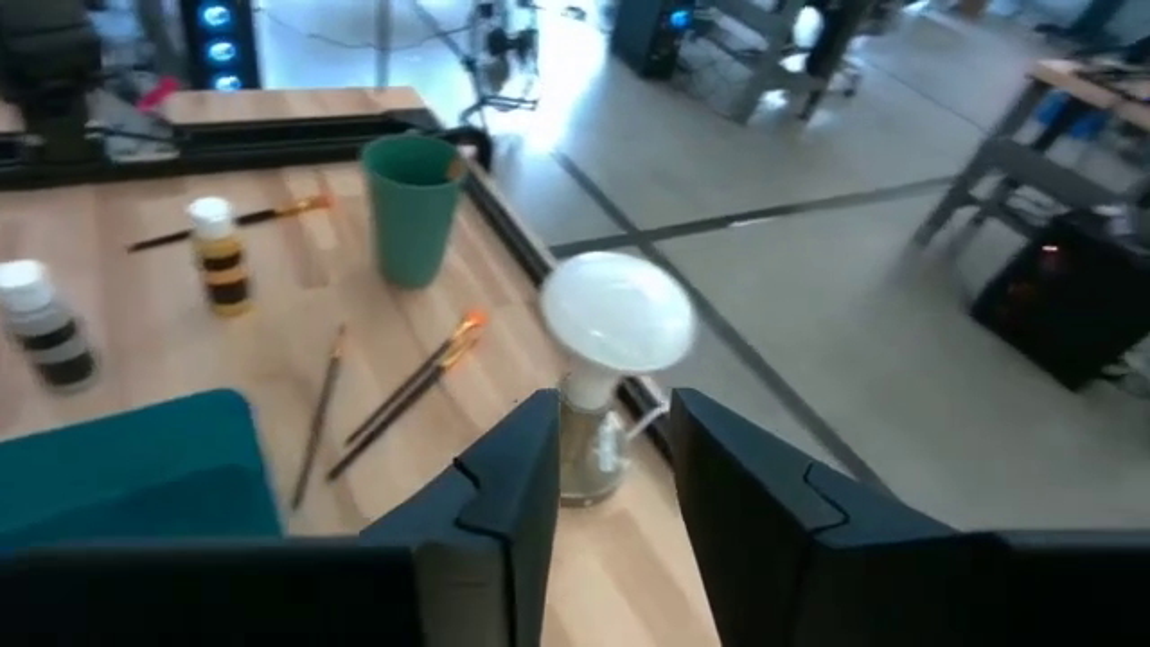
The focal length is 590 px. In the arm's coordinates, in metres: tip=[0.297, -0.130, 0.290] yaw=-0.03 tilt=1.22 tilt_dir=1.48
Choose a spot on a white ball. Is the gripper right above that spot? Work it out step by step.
White ball: pixel (617, 315)
Where the gripper would land: below the image
Error right in the image ≈ 0.038 m
Error up in the image ≈ 0.185 m
Image right, in the arm's axes = (cos(yaw), sin(yaw)) = (cos(-0.03), sin(-0.03)) = (1.000, -0.030)
Image up, in the arm's axes = (-sin(yaw), cos(yaw)) = (0.030, 1.000)
Move = error right · image right + error up · image up = 0.038 · (1.000, -0.030) + 0.185 · (0.030, 1.000) = (0.044, 0.184) m
Goal = tip + move = (0.297, -0.130) + (0.044, 0.184) = (0.341, 0.054) m
Distance to move = √(0.044² + 0.184²) = 0.189 m
Lined up (within 0.02 m)? 0.189 ≥ 0.02, so no
